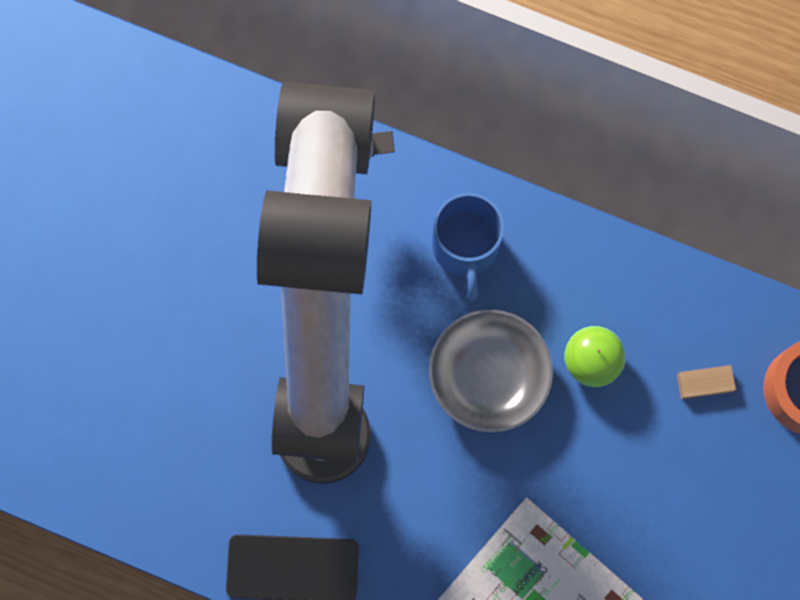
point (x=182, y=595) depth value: 238 cm
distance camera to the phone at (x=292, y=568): 175 cm
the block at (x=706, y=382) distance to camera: 179 cm
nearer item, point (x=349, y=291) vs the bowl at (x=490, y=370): point (x=349, y=291)
